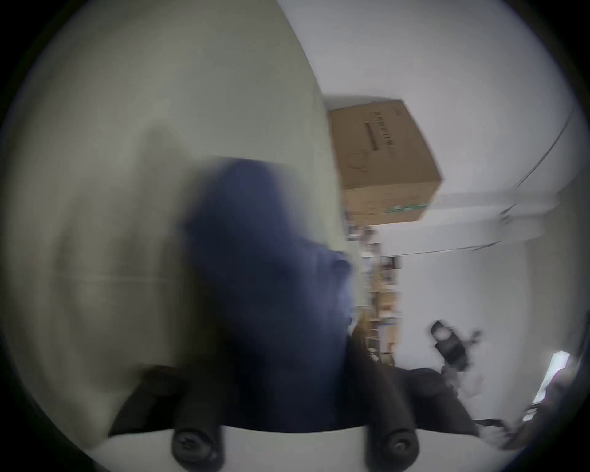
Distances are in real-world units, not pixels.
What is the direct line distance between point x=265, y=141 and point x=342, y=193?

About 666 mm

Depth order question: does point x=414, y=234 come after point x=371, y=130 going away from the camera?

Yes

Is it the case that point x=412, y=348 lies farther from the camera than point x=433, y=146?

Yes

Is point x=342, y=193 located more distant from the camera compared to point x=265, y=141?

Yes

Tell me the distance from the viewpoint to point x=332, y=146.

About 756 mm

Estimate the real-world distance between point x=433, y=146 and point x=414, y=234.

About 2050 mm

